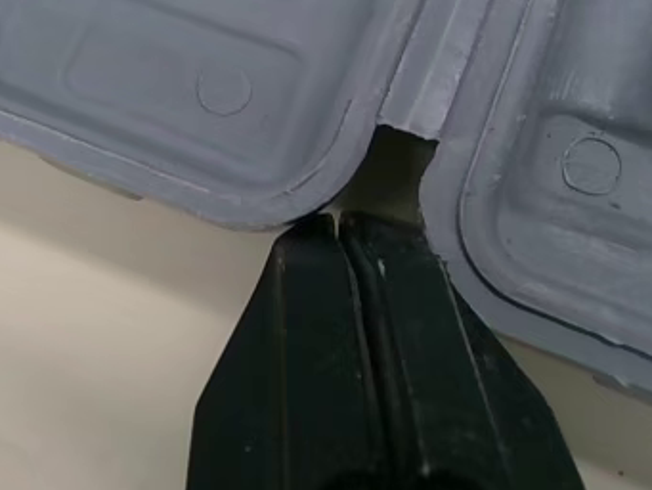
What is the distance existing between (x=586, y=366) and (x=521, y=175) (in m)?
0.026

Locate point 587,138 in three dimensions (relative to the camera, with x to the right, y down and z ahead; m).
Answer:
(0.035, -0.014, 0.101)

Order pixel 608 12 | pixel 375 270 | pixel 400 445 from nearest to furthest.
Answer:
pixel 400 445 < pixel 375 270 < pixel 608 12

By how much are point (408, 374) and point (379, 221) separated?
0.032 m

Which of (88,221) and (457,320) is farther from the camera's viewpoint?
(88,221)

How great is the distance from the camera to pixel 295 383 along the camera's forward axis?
0.064m

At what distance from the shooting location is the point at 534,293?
86 millimetres

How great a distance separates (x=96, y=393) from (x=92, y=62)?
4.8 cm

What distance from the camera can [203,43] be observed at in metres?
0.108

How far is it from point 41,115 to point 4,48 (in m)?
0.017

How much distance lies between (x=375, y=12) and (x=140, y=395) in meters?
0.065

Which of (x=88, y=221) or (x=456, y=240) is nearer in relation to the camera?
(x=456, y=240)

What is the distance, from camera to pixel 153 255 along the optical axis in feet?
0.367

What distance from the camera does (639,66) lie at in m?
0.102

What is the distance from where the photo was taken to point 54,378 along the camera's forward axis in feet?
0.363

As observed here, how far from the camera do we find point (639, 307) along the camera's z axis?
0.095 meters

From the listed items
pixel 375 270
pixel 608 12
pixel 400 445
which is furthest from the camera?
pixel 608 12

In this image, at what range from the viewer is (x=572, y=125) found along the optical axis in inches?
3.98

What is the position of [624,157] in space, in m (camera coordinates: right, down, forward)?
(0.040, -0.012, 0.101)

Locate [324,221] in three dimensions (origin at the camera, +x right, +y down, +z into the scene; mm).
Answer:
(0, -3, 94)

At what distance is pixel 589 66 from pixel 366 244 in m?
0.042

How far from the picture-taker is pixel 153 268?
11.2 cm
